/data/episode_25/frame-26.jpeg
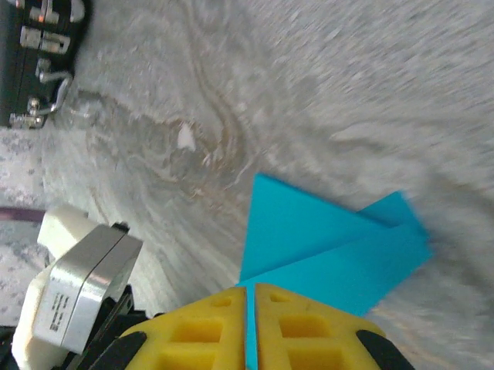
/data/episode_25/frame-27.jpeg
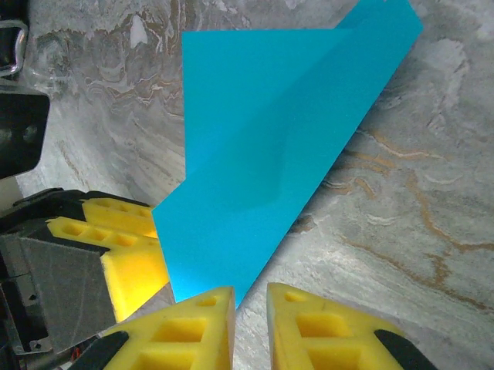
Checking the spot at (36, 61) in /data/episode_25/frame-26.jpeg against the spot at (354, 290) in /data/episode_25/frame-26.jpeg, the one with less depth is the spot at (354, 290) in /data/episode_25/frame-26.jpeg.
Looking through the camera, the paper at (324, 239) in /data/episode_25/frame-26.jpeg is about 12.6cm away.
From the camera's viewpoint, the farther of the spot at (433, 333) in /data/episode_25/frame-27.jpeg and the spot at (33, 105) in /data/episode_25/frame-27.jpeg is the spot at (33, 105) in /data/episode_25/frame-27.jpeg.
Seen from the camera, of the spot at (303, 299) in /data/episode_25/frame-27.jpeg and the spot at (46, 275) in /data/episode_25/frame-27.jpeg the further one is the spot at (46, 275) in /data/episode_25/frame-27.jpeg.
